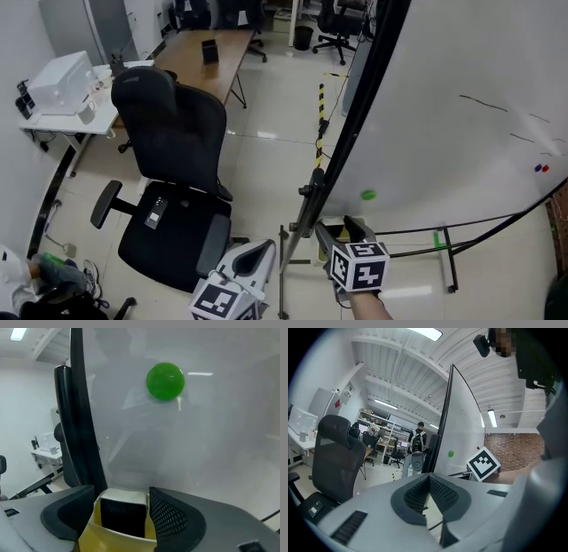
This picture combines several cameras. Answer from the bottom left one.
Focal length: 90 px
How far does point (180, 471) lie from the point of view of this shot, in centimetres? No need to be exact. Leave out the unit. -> 9
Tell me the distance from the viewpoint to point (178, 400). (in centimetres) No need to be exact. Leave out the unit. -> 7
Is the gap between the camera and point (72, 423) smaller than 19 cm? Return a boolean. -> True
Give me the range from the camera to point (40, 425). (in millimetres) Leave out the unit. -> 1331
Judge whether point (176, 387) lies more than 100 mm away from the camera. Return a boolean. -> False
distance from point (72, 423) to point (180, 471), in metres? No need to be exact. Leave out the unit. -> 0.13
